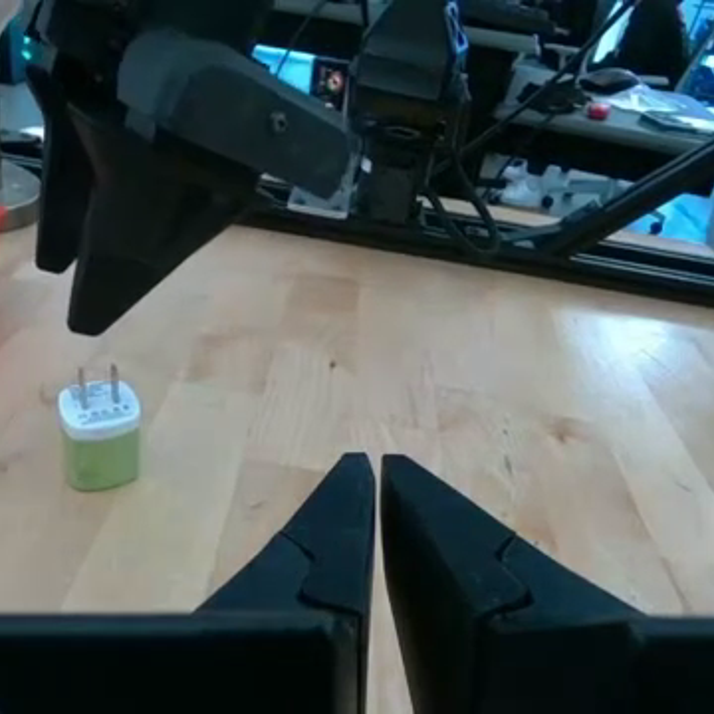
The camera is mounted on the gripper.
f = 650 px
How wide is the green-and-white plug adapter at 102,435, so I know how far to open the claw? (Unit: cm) 2.9cm
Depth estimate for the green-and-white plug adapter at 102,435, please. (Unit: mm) 248mm
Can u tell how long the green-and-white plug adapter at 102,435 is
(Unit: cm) 4.5cm
